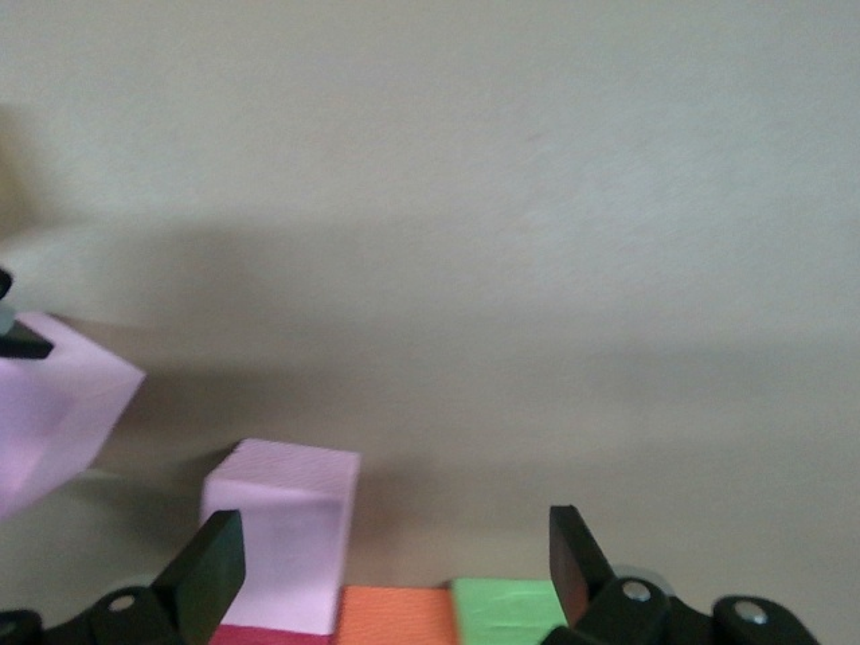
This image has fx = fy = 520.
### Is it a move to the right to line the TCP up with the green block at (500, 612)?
Yes.

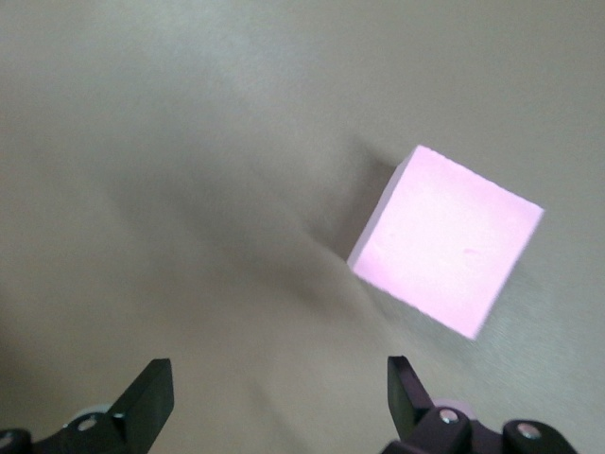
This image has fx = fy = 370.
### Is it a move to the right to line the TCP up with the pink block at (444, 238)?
Yes.

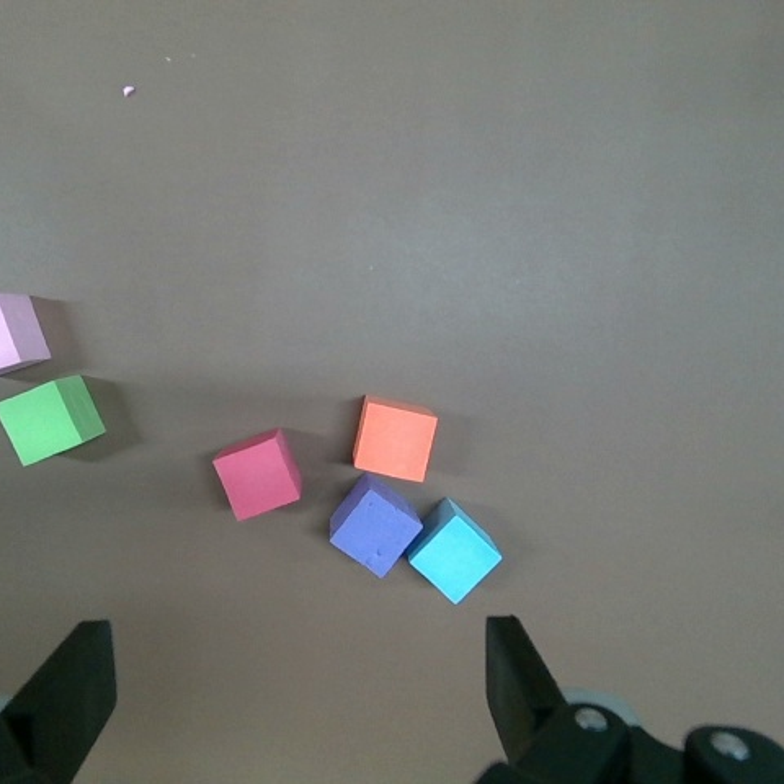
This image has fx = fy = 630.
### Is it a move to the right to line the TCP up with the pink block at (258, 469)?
No.

